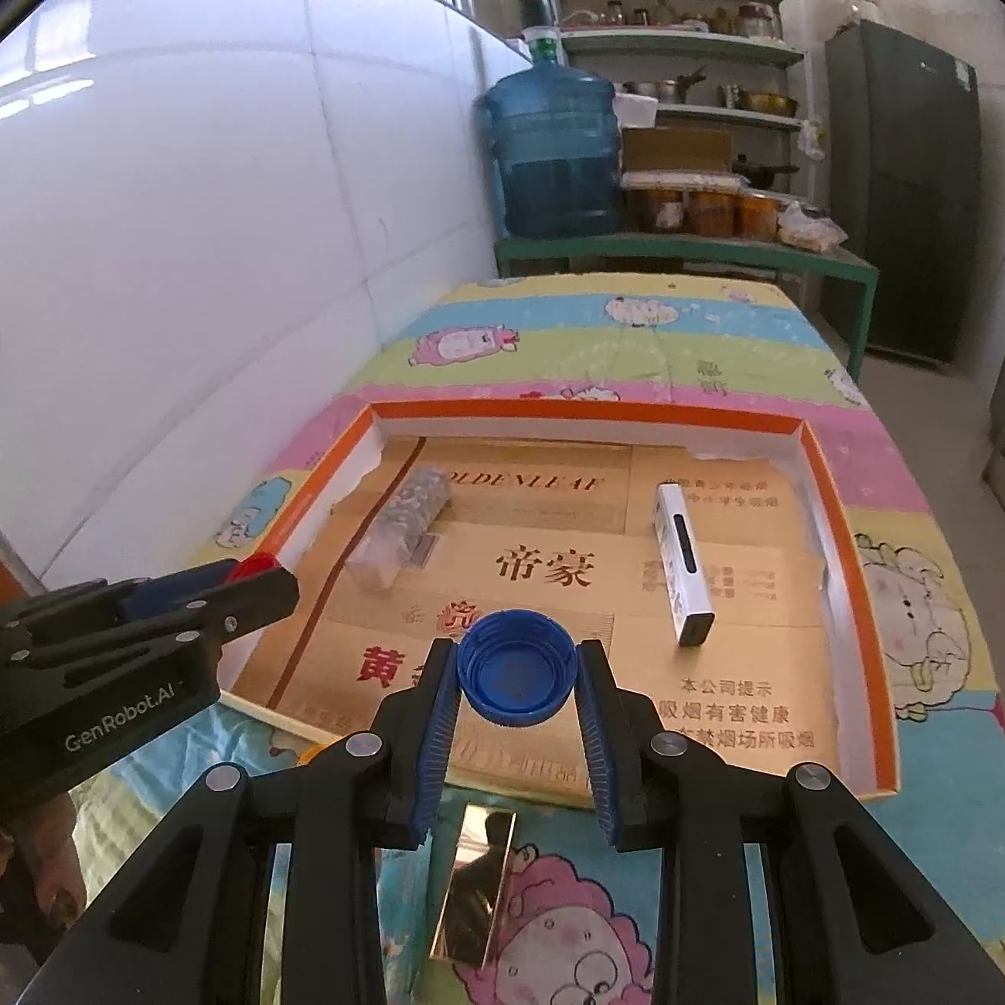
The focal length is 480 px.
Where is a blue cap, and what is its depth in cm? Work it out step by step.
Location: (514, 661)
Opposite edges: (518, 609), (518, 726)
Span in pixels = 726 - 609 = 117 px
Actual span ≈ 3.0 cm
Distance = focal length * actual span / span in pixels = 480 * 3.0 / 117 = 12.3 cm
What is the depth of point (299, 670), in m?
0.21
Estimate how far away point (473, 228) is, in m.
0.74
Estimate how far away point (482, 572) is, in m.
0.24
